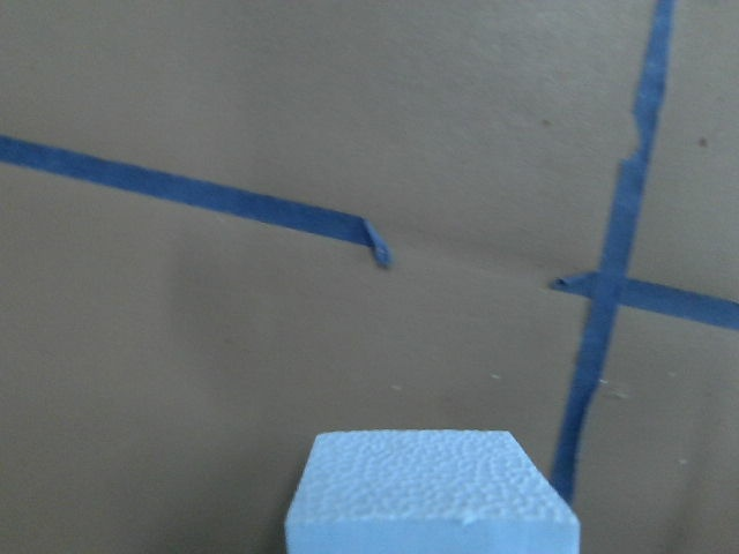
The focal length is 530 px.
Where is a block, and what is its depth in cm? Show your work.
Location: (378, 491)
Opposite edges: (296, 492), (555, 492)
Apparent size = 555 - 296 = 259 px
Actual size ≈ 5.5 cm
Depth = focal length * actual size / apparent size = 530 * 5.5 / 259 = 11.3 cm
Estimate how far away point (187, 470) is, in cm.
19.7
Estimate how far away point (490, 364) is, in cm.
19.1
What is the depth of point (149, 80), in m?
0.195
